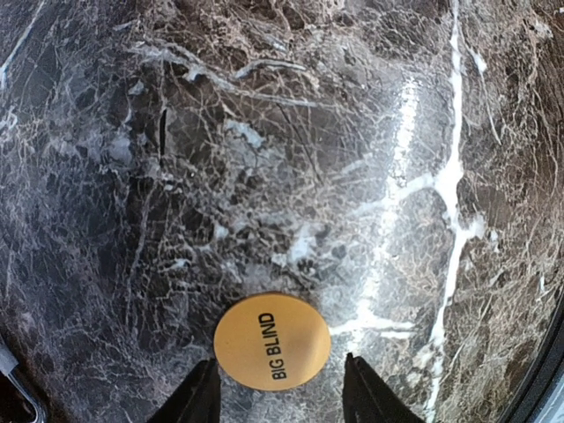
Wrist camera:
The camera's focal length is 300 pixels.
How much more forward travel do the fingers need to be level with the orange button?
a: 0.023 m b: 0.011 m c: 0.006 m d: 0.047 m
a
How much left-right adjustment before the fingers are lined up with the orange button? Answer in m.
0.003 m left
